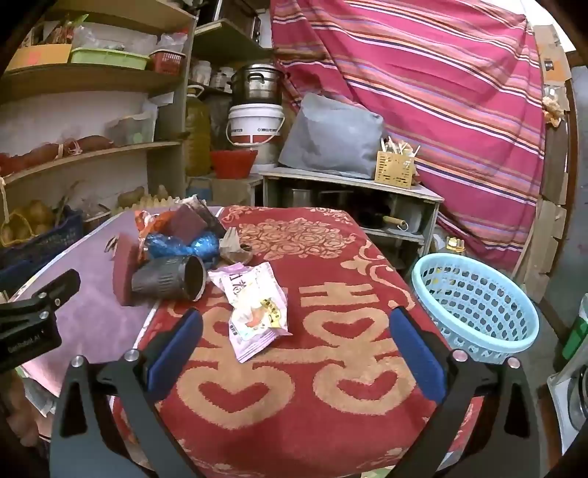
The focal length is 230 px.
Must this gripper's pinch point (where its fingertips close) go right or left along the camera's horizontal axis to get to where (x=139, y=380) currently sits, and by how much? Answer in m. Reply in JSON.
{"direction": "left", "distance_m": 0.055}

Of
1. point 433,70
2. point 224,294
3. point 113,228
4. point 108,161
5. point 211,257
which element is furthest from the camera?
point 433,70

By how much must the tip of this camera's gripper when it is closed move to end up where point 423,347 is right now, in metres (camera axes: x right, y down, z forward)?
(0.048, 0.005, -0.059)

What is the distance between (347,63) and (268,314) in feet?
4.27

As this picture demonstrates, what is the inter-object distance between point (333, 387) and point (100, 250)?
48.8 centimetres

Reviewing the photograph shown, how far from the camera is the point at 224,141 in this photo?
1140 mm

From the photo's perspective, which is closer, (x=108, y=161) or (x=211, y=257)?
(x=211, y=257)

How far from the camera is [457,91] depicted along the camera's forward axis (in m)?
0.80

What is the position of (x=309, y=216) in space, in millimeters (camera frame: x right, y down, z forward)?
(37, -61, 563)

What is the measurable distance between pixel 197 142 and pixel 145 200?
0.38 m

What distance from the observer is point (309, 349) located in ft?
0.65

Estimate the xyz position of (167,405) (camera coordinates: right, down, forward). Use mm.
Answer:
(-103, 132, 124)

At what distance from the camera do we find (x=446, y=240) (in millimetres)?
1143

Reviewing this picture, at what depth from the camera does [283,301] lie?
0.20m

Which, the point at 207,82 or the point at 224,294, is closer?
the point at 224,294

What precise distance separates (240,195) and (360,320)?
0.72 meters

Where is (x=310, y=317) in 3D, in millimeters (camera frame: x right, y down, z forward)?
(17, 85, 241)

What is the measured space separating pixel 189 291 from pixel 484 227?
4.912ft

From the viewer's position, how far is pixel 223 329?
0.21m

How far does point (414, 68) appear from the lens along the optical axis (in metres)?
0.83

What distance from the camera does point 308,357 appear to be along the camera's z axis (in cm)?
18.9

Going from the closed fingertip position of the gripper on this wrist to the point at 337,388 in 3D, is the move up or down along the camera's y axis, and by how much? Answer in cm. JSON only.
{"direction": "down", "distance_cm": 8.7}

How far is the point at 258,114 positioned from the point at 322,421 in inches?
45.43

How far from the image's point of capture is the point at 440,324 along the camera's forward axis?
217 mm

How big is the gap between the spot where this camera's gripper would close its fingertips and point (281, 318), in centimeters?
7.2

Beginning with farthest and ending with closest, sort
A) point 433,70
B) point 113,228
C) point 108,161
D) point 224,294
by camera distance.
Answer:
1. point 433,70
2. point 108,161
3. point 113,228
4. point 224,294

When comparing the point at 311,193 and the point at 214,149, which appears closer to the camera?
the point at 311,193
